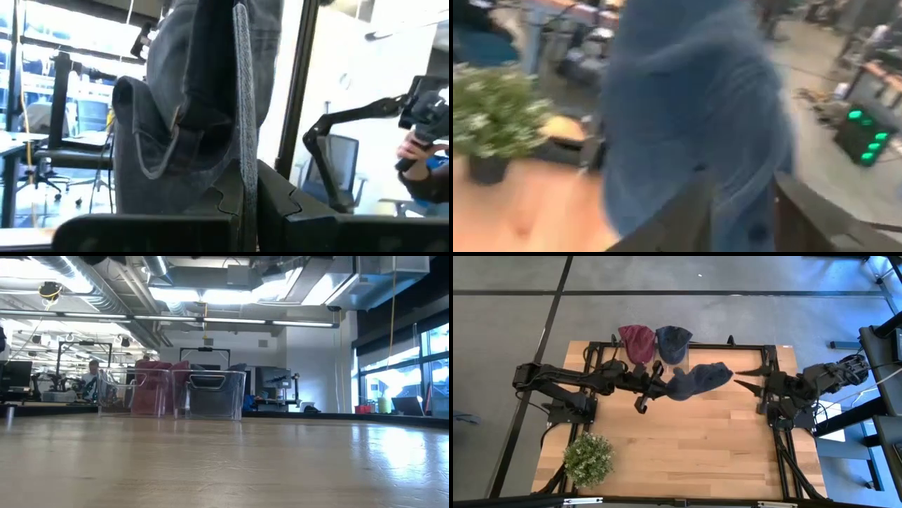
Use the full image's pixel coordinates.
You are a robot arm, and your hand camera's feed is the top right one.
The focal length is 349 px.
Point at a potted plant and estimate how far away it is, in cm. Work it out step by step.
Location: (485, 113)
Edges: (454, 152), (524, 74)
Span in pixels = √((524 − 454)² + (152 − 74)²) = 105 px
True span ≈ 16.5 cm
Distance = focal length × true span ÷ span in pixels = 349 × 16.5 ÷ 105 = 54.8 cm
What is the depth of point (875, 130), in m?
3.387
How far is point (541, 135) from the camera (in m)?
0.608
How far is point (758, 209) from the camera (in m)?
0.158
